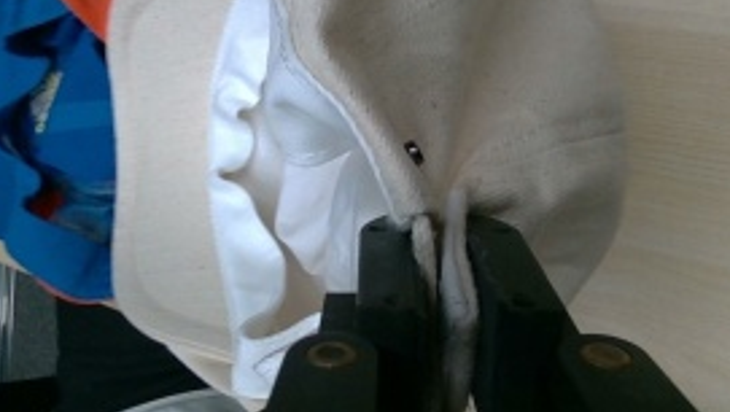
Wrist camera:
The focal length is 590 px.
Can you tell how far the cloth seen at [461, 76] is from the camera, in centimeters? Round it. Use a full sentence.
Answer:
The camera sees the cloth seen at [461, 76] at a depth of 10 centimeters.
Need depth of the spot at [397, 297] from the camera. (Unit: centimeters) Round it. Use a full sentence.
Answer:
In camera coordinates, the spot at [397, 297] has a depth of 8 centimeters.
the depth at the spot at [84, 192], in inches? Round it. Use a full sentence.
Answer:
Along the camera's viewing axis, the spot at [84, 192] is 12 inches out.
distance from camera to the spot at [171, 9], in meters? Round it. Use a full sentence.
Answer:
The spot at [171, 9] sits 0.27 meters from the camera.
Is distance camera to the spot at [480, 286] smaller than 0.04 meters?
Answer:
Nope
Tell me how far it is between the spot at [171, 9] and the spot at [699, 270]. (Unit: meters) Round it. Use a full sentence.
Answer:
The segment joining the spot at [171, 9] and the spot at [699, 270] has a length of 0.25 meters.
